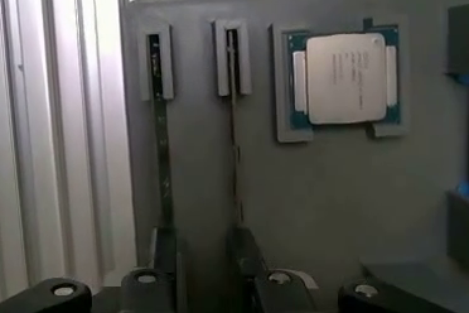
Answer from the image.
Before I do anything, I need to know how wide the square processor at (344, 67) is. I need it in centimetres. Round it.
about 4 centimetres
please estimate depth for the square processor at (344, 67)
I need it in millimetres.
about 235 millimetres
